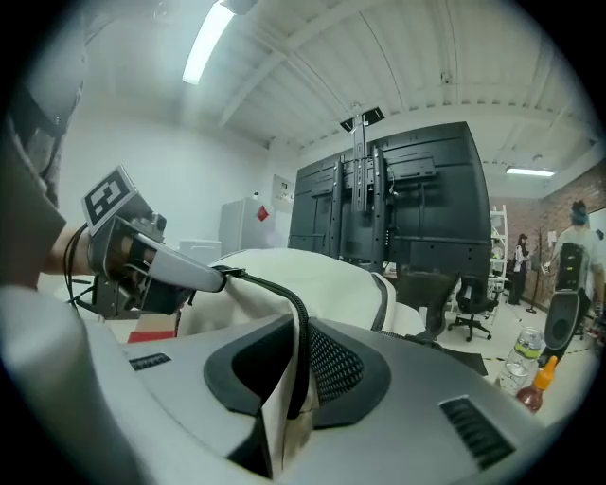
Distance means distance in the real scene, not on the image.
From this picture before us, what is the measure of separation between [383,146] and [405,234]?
507mm

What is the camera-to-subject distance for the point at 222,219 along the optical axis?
5.822 feet

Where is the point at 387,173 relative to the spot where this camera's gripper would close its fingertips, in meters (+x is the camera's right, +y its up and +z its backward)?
(0.381, 0.352, -0.430)

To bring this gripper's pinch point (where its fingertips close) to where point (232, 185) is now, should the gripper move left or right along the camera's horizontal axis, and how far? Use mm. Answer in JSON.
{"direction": "left", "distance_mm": 1046}

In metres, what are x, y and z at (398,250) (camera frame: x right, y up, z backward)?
(0.415, -0.037, -0.550)

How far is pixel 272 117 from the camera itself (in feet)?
6.07

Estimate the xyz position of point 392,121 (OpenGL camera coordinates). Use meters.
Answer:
(1.327, 1.769, -1.517)

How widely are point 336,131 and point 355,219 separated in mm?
2275

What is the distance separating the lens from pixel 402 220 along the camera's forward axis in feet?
1.82

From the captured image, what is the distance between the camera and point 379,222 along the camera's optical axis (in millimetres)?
524

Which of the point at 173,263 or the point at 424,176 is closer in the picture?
the point at 173,263

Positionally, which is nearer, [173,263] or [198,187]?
[173,263]

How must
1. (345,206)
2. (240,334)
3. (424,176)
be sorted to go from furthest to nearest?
1. (345,206)
2. (424,176)
3. (240,334)

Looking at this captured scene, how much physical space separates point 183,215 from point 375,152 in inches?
82.99

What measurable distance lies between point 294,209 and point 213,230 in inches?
52.59

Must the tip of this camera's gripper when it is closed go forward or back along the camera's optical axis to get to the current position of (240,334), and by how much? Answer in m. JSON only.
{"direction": "back", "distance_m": 0.032}

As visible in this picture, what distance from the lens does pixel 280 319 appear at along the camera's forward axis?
101mm

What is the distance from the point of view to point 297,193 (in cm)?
117.3

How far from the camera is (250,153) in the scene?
212.7 cm

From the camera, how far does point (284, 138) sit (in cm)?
234.8

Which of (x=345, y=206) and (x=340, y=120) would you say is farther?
(x=340, y=120)

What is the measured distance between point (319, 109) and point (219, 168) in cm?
172.6

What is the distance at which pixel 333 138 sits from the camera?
2.18 metres

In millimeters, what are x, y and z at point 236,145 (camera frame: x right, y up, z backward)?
(-1070, 1574, -1947)

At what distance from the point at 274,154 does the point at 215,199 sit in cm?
129.4

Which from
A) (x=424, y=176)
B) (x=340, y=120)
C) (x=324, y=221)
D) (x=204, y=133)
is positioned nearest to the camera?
(x=424, y=176)

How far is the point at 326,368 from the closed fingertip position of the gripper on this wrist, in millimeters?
49
